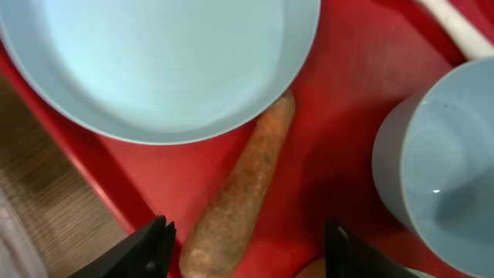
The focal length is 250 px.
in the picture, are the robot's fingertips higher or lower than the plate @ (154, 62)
Lower
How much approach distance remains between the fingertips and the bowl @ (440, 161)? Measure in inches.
3.2 inches
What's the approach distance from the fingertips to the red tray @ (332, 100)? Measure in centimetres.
9.7 centimetres
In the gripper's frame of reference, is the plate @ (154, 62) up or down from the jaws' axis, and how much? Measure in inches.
Up 1.8 inches
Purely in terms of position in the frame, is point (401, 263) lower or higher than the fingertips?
Lower
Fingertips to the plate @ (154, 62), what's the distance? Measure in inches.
4.8 inches
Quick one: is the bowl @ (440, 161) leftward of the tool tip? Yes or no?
No
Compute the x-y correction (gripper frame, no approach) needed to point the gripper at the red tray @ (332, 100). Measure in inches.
Right 2.3 inches / up 0.8 inches
